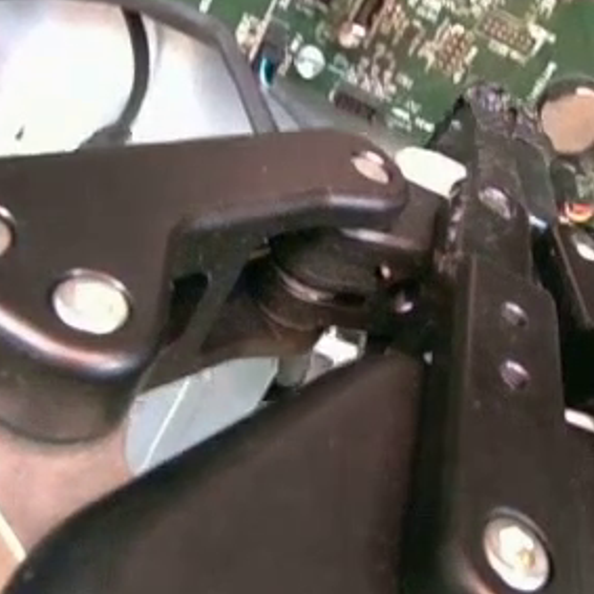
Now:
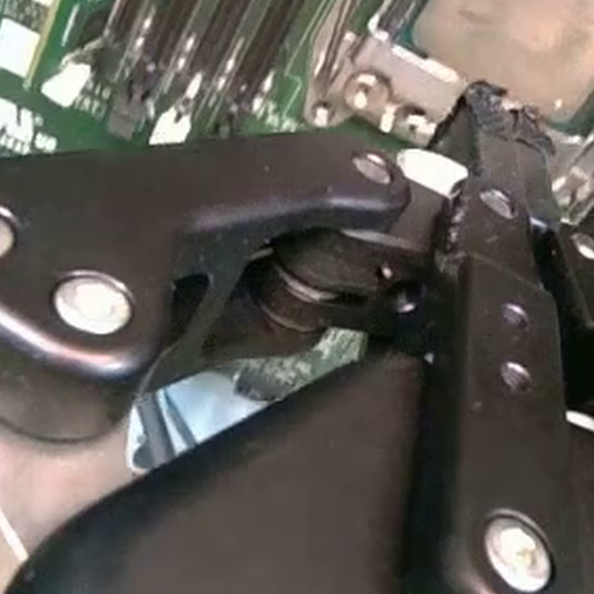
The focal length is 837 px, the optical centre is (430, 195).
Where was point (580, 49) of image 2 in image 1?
out of view
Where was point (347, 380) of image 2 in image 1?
on the gripper
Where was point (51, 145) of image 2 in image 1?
out of view
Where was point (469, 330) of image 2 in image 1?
on the gripper
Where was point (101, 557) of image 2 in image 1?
on the gripper
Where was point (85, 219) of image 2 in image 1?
on the gripper
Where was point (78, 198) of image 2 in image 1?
on the gripper
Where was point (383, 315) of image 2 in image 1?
on the gripper
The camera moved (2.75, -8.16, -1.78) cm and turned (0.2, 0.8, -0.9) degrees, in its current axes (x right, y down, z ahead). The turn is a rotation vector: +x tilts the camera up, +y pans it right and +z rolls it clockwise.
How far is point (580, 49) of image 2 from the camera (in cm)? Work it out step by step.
In image 1: out of view, so can't triangulate
Depth by eye ≈ 18.2 cm
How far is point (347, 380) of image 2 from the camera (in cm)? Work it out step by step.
In image 1: it moves with the camera, so can't triangulate
Depth by eye ≈ 8.1 cm
